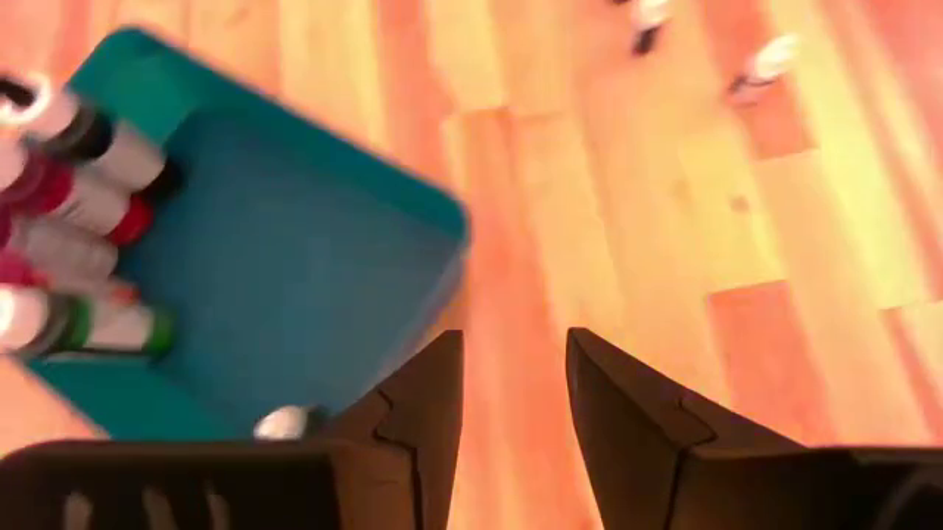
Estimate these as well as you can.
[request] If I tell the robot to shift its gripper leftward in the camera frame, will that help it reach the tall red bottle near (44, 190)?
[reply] yes
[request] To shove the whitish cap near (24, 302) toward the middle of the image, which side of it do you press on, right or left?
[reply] left
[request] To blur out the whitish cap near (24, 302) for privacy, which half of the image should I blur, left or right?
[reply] left
